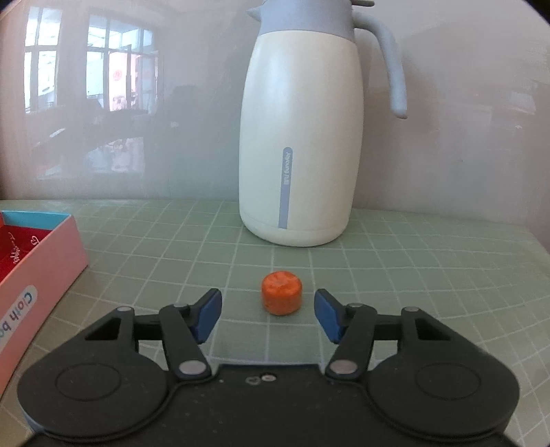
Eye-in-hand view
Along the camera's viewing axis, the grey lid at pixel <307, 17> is 0.161 meters out.
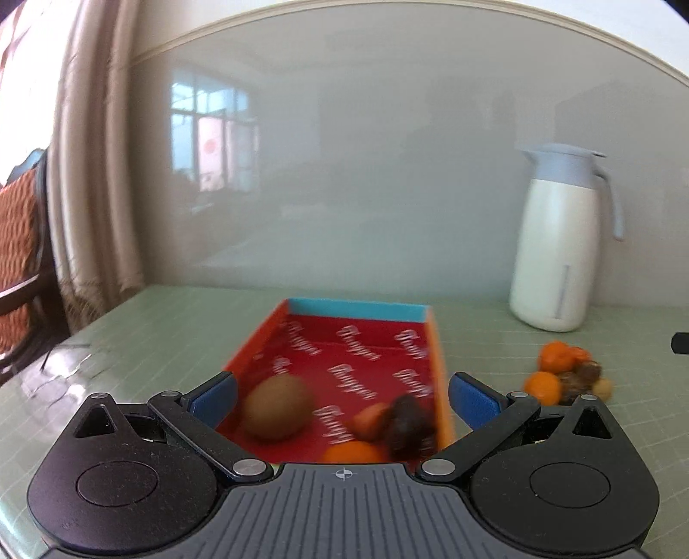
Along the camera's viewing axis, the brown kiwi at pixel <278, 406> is 0.225 meters out.
